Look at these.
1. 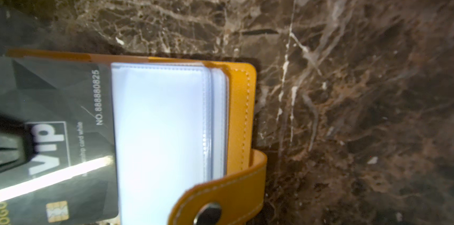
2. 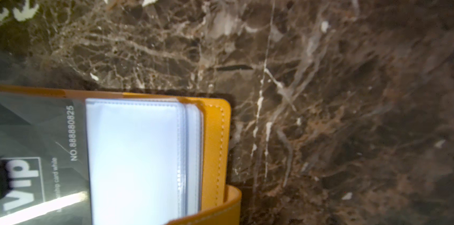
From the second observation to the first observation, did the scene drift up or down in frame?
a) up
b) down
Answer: a) up
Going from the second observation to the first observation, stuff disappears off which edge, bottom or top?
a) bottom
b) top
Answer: b) top
